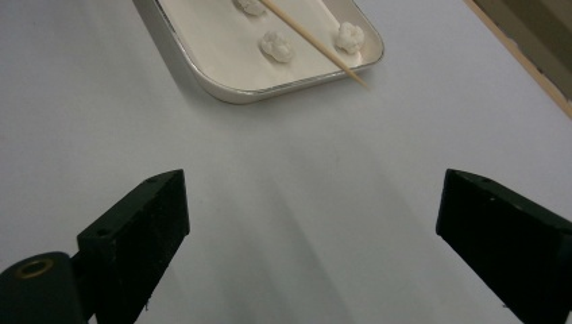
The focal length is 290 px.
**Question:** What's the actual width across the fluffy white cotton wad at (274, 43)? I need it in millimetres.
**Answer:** 13 mm

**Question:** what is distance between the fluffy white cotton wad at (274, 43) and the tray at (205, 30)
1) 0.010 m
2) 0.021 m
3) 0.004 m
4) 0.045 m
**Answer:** 4)

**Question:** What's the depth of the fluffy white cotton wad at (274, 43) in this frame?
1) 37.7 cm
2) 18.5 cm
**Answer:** 2)

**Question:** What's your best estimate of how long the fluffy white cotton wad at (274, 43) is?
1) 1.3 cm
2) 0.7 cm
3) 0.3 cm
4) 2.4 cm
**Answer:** 4)

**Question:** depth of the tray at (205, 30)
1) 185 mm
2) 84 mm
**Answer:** 1)

